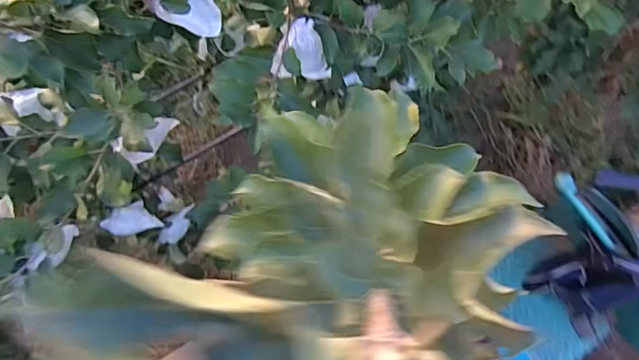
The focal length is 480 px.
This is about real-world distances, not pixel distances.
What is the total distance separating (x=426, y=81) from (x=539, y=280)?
957mm

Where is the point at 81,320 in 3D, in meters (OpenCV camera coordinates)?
(-0.054, 0.032, 0.112)

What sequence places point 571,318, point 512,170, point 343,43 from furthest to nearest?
point 512,170 → point 571,318 → point 343,43

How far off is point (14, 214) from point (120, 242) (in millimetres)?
362

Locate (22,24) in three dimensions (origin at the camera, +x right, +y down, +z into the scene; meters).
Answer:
(-0.422, -0.222, 0.703)

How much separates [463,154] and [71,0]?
0.688 m

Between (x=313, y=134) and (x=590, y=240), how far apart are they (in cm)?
118.2

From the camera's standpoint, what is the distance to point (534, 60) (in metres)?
1.293

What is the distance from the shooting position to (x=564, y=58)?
4.080 ft

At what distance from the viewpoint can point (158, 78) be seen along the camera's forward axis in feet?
6.208

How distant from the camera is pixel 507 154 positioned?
68.71 inches

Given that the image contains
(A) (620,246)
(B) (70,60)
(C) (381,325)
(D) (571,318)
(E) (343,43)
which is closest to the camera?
(C) (381,325)

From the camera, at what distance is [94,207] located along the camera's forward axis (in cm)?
121.4

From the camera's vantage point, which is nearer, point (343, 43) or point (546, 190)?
point (343, 43)

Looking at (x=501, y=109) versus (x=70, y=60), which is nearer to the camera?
(x=70, y=60)

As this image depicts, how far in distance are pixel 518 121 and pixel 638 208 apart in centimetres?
52.4

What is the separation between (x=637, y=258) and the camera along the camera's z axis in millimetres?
1194

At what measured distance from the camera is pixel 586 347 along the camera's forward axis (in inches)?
62.18

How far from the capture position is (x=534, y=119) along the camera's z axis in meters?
1.728

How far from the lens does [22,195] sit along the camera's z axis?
1141 millimetres

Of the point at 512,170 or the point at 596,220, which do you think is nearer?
the point at 596,220

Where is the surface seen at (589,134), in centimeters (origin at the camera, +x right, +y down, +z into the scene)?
(99.7, -16.8, 172.2)

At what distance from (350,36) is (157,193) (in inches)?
38.33
